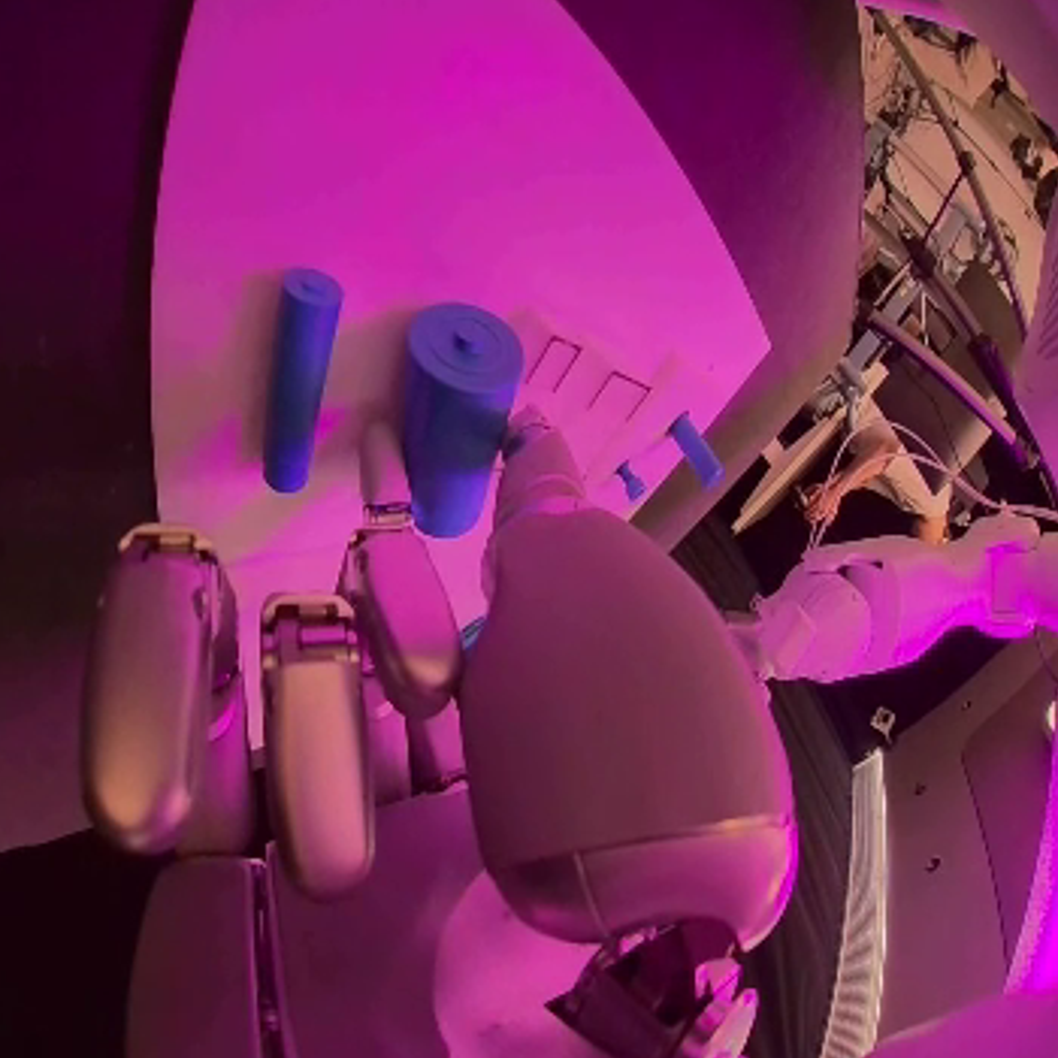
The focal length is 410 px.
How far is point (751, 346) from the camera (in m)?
0.250
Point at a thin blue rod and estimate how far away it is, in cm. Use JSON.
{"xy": [297, 379], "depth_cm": 8.6}
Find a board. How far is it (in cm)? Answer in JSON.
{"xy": [364, 101], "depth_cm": 6.3}
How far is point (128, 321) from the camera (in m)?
0.067
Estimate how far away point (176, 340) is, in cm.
7.5
